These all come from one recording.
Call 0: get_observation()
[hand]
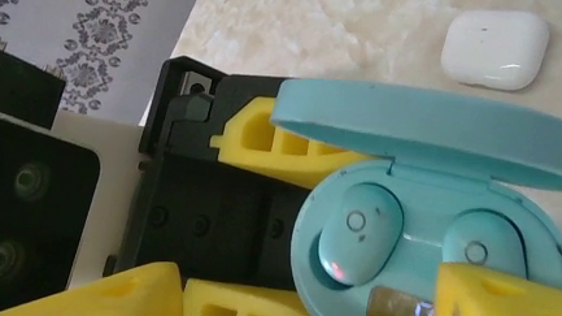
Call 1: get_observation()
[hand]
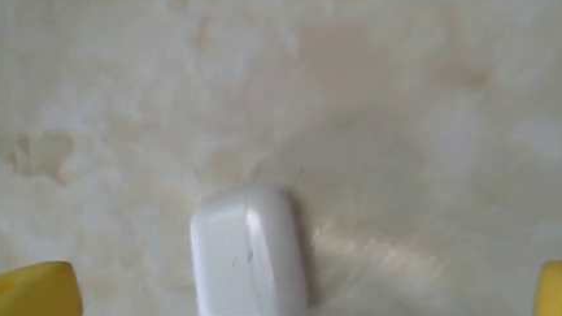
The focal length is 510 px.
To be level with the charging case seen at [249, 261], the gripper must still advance 0.081 metres.
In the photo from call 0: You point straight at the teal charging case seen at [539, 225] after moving 0.043 metres to the right and 0.009 metres up.
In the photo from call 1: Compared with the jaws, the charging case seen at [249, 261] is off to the left.
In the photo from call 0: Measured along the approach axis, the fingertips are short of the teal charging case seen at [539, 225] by 0.006 metres.
